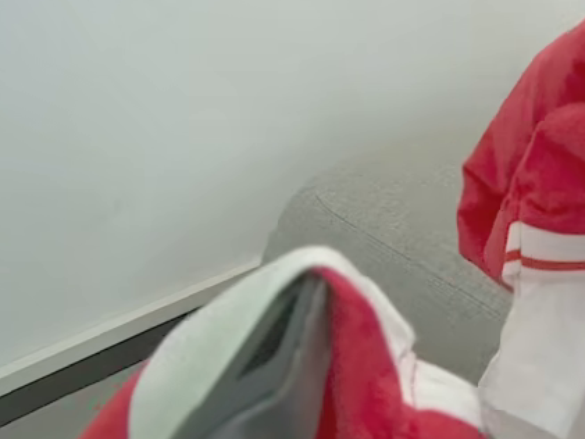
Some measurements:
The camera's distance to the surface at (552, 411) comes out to 216 millimeters.
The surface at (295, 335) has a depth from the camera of 91 millimeters.
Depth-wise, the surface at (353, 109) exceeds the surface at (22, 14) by 278 millimeters.
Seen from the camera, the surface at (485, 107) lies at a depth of 1072 millimeters.
